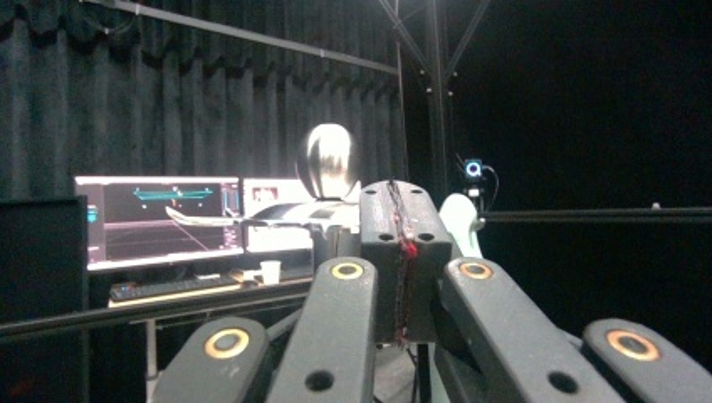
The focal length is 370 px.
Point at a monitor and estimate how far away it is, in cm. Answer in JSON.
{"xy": [140, 239], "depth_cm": 140.7}
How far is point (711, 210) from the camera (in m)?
0.905
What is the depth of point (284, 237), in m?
1.740
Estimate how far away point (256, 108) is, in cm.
218.6
